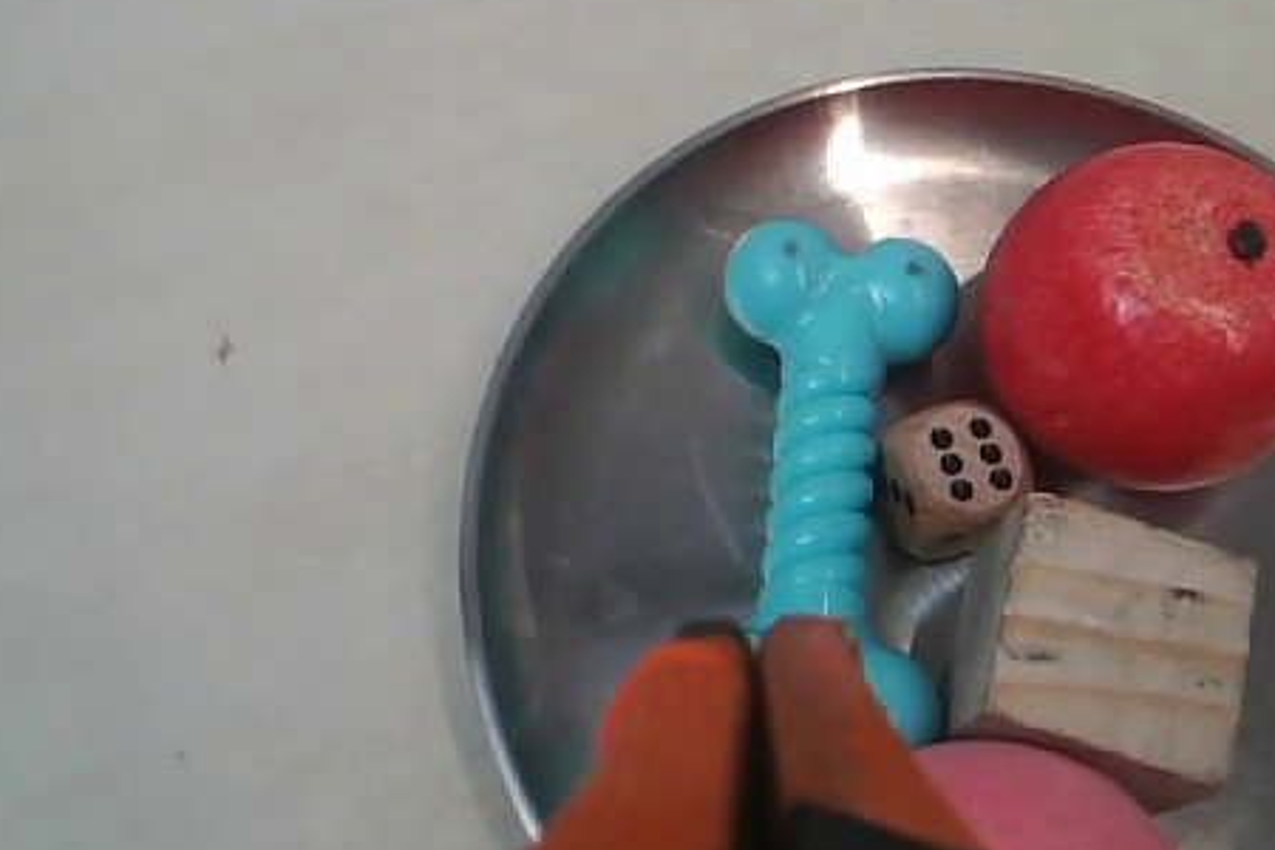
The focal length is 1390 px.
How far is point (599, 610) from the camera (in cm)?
31.7
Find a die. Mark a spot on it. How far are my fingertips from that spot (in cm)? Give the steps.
Where the fingertips would meet: at (765, 719), depth ≈ 12.0 cm
Die: at (956, 460), depth ≈ 31.7 cm
Forward = object depth - fingertip depth = 31.7 - 12.0 = 19.7 cm
Right of the fingertips ≈ 4.6 cm
Down from the fingertips ≈ -0.6 cm
Total distance = √(forward² + right² + down²) = √(19.7² + 4.6² + (-0.6)²) = 20.2 cm
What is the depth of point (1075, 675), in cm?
27.6
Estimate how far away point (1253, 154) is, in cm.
39.0
